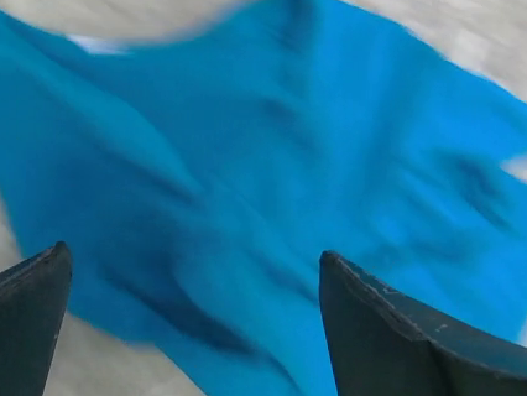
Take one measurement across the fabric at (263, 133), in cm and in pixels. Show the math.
Actual size ≈ 23.5 cm
Opposite edges: (139, 342), (342, 2)
Apparent size = √((342 − 139)² + (342 − 2)²) = 396 px
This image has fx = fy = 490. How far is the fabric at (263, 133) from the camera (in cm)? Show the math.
Distance from the camera = focal length × actual size ÷ apparent size = 490 × 23.5 ÷ 396 = 29.1 cm
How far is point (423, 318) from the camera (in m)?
0.092
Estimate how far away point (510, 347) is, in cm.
8.0
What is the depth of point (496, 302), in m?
0.381
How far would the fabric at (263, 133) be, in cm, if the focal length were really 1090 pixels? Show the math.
Distance from the camera = focal length × actual size ÷ apparent size = 1090 × 23.5 ÷ 396 = 64.7 cm
